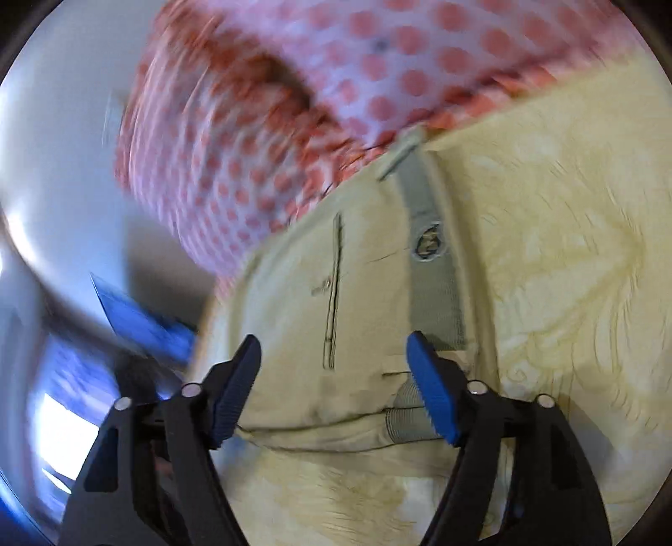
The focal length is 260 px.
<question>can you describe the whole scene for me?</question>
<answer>a folded beige fabric item with a zipper and a grey-green strip lies on a pale yellow patterned surface, with two dark gripper fingers in front of it. behind it is bunched-up pink fabric with red polka dots. the left side is blurry, with a pale wall and some bright bluish light.</answer>
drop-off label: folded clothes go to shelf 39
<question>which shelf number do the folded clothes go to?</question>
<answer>the folded clothes go to shelf 39.</answer>
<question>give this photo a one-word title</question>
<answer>laundry</answer>
<question>Can you tell me whether the spot at (334, 294) or the spot at (279, 322) is closer to the camera?</question>
<answer>The spot at (334, 294).</answer>
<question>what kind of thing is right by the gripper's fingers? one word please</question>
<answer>fabric</answer>
<question>How distant is the spot at (279, 322) from the spot at (116, 233) in millimetres?</question>
<answer>917 mm.</answer>
